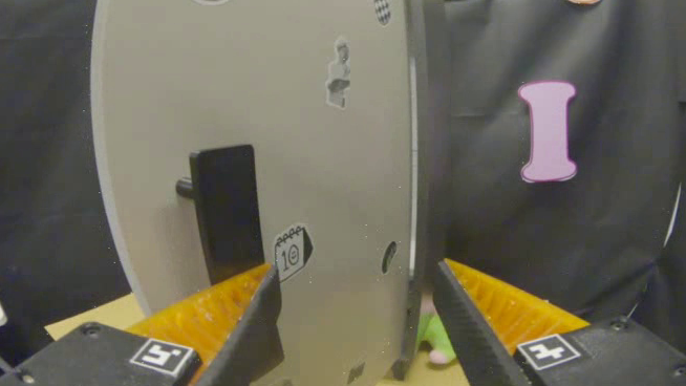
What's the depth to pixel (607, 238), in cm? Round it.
80 cm.

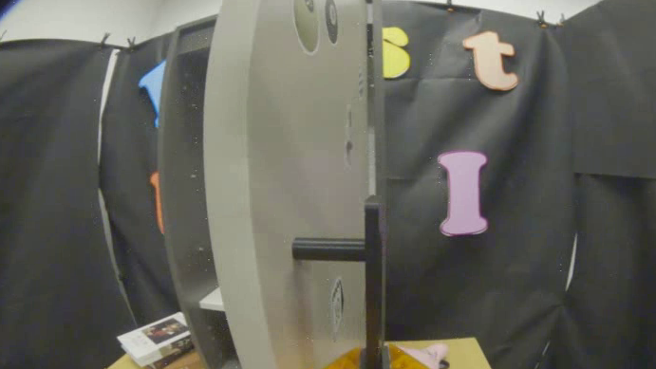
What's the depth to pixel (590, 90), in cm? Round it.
73 cm.

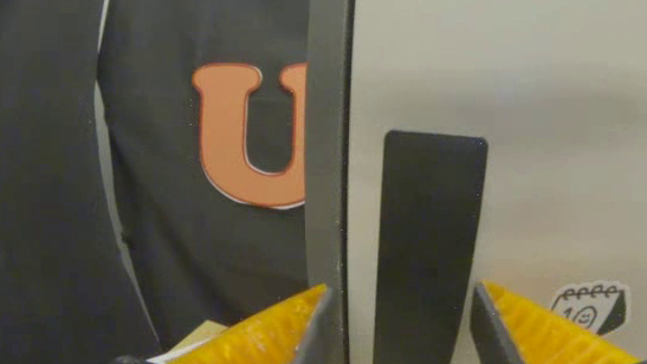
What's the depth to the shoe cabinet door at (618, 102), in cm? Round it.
10 cm.

